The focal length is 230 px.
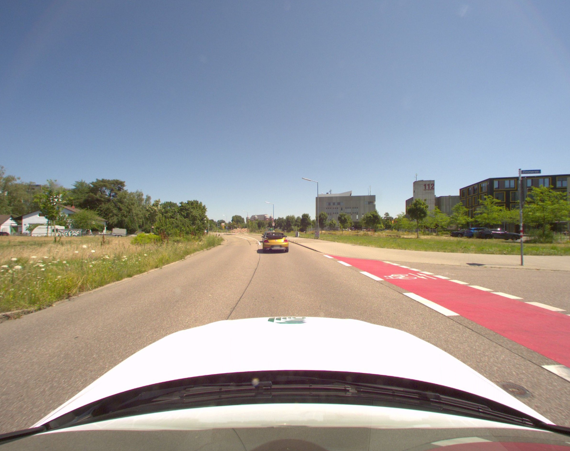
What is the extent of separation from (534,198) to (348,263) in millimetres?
26251

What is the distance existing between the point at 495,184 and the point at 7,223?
127483 mm

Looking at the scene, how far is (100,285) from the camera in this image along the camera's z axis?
6.69m

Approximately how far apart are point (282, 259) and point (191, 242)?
36.4 feet

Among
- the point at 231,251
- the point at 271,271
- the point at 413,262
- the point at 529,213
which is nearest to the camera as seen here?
the point at 271,271

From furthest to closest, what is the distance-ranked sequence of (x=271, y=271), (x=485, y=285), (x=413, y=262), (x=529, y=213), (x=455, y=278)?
(x=529, y=213) > (x=413, y=262) > (x=271, y=271) > (x=455, y=278) > (x=485, y=285)

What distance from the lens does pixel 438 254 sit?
42.6ft

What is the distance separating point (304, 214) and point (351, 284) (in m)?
73.3

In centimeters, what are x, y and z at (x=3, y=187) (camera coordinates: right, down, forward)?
(-8759, -1151, 7209)

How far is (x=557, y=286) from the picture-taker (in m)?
5.84

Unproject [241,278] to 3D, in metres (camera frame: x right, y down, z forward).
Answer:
(-1.43, 1.72, 7.60)

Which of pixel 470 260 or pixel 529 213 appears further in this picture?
pixel 529 213

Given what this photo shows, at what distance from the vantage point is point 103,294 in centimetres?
606

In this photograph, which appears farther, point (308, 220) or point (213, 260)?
point (308, 220)

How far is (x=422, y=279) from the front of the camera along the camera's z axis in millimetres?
6832

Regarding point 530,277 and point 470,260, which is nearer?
point 530,277

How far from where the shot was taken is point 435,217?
162 feet

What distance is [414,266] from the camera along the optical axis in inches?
367

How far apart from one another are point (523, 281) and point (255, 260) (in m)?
10.0

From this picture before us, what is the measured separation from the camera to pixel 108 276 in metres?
7.18

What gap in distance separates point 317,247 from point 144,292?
555 inches

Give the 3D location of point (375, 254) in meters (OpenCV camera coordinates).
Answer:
(5.25, 1.68, 13.54)

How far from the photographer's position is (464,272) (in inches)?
310
